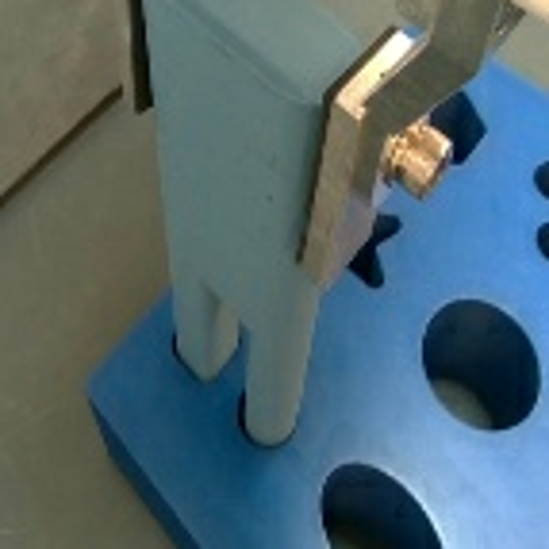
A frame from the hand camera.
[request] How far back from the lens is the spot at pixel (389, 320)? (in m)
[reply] 0.241 m
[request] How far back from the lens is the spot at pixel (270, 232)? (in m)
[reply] 0.139 m
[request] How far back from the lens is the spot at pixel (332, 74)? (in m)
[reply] 0.115 m
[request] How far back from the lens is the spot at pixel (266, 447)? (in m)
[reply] 0.209 m
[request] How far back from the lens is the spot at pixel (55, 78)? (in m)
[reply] 0.339 m
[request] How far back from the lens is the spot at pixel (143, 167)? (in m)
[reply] 0.341 m
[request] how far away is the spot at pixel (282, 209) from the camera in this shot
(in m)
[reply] 0.132 m
